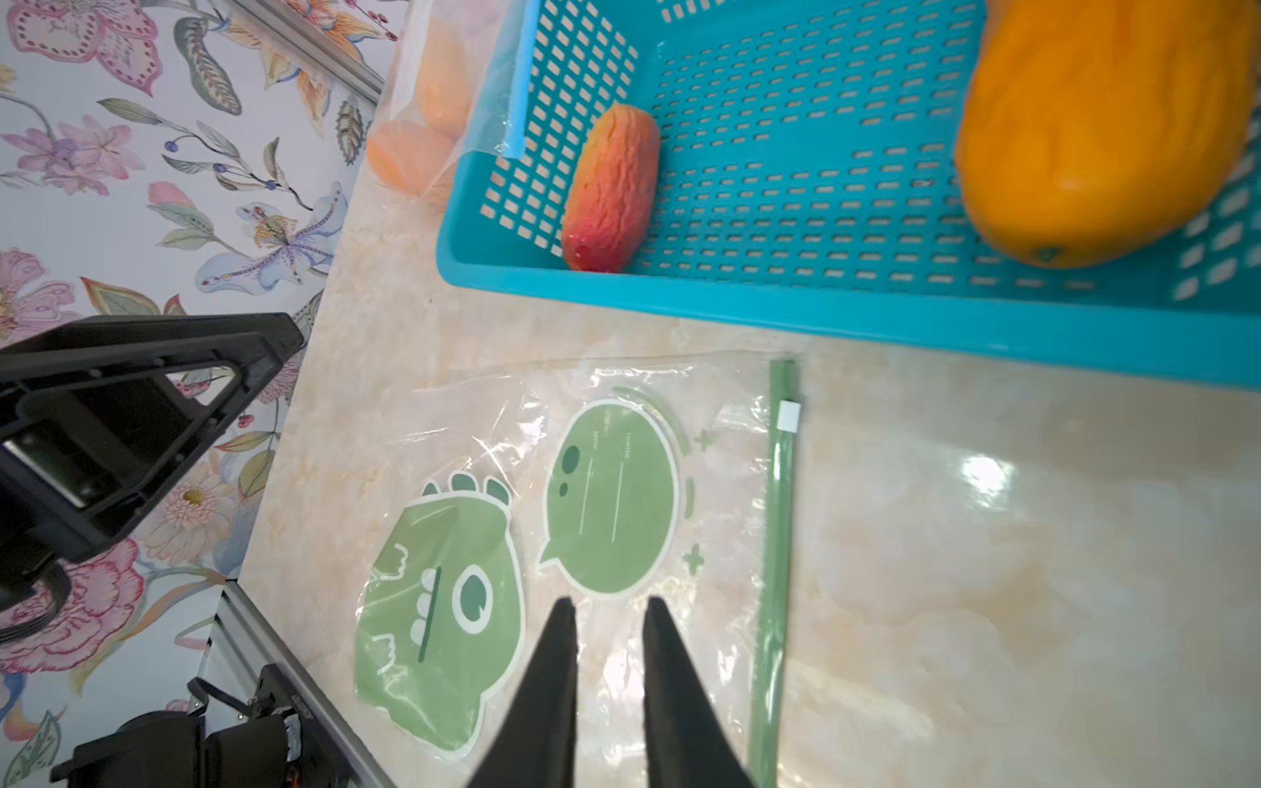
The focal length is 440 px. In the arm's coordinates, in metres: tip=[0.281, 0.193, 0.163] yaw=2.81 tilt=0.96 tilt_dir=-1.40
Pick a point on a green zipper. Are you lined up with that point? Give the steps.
Green zipper: pixel (772, 616)
Spot straight below the gripper: (798, 584)
Error right in the picture ≈ -0.013 m
Error up in the picture ≈ -0.014 m
Picture right, in the arm's axes = (cos(yaw), sin(yaw)) = (cos(2.81), sin(2.81)) = (-0.946, 0.326)
Picture up, in the arm's axes = (-sin(yaw), cos(yaw)) = (-0.326, -0.946)
Move = error right · picture right + error up · picture up = -0.013 · (-0.946, 0.326) + (-0.014) · (-0.326, -0.946) = (0.017, 0.009) m
Goal = tip + move = (0.281, 0.193) + (0.017, 0.009) = (0.298, 0.202) m
Distance to move = √(0.017² + 0.009²) = 0.019 m
Lined up (within 0.02 m)? 0.019 < 0.02, so yes
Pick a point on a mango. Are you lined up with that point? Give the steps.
Mango: pixel (615, 178)
Spot straight below the gripper: (798, 584)
Error right in the picture ≈ -0.066 m
Error up in the picture ≈ 0.215 m
Picture right, in the arm's axes = (cos(yaw), sin(yaw)) = (cos(2.81), sin(2.81)) = (-0.946, 0.326)
Picture up, in the arm's axes = (-sin(yaw), cos(yaw)) = (-0.326, -0.946)
Move = error right · picture right + error up · picture up = -0.066 · (-0.946, 0.326) + 0.215 · (-0.326, -0.946) = (-0.008, -0.225) m
Goal = tip + move = (0.281, 0.193) + (-0.008, -0.225) = (0.273, -0.032) m
Distance to move = √((-0.008)² + (-0.225)²) = 0.225 m
Lined up (within 0.02 m)? 0.225 ≥ 0.02, so no
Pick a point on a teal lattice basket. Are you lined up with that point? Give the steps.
Teal lattice basket: pixel (812, 231)
Spot straight below the gripper: (798, 584)
Error right in the picture ≈ 0.032 m
Error up in the picture ≈ 0.169 m
Picture right, in the arm's axes = (cos(yaw), sin(yaw)) = (cos(2.81), sin(2.81)) = (-0.946, 0.326)
Picture up, in the arm's axes = (-sin(yaw), cos(yaw)) = (-0.326, -0.946)
Move = error right · picture right + error up · picture up = 0.032 · (-0.946, 0.326) + 0.169 · (-0.326, -0.946) = (-0.085, -0.149) m
Goal = tip + move = (0.281, 0.193) + (-0.085, -0.149) = (0.196, 0.044) m
Distance to move = √((-0.085)² + (-0.149)²) = 0.172 m
Lined up (within 0.02 m)? 0.172 ≥ 0.02, so no
